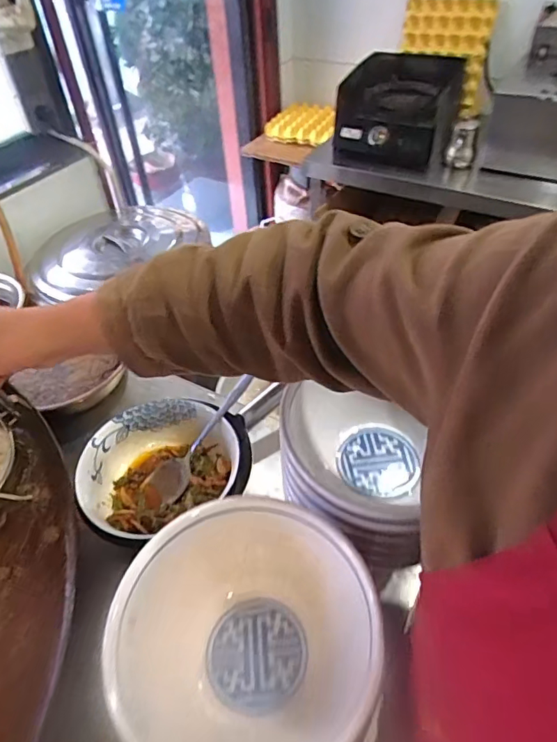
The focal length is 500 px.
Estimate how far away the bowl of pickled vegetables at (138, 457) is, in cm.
63.8
